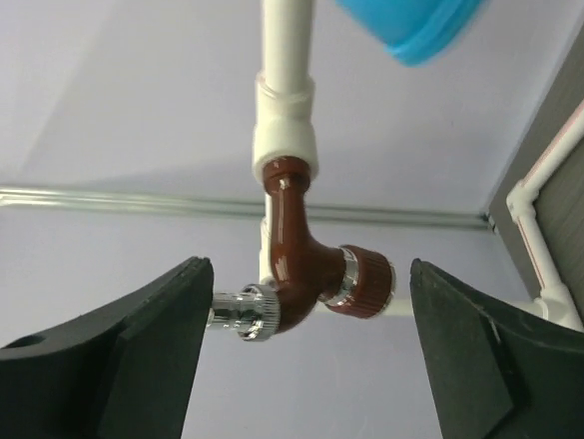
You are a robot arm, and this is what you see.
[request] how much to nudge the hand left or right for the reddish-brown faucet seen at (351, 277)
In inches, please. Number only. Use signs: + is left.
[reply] -0.8
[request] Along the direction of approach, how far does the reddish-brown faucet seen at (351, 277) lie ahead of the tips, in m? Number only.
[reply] 0.019
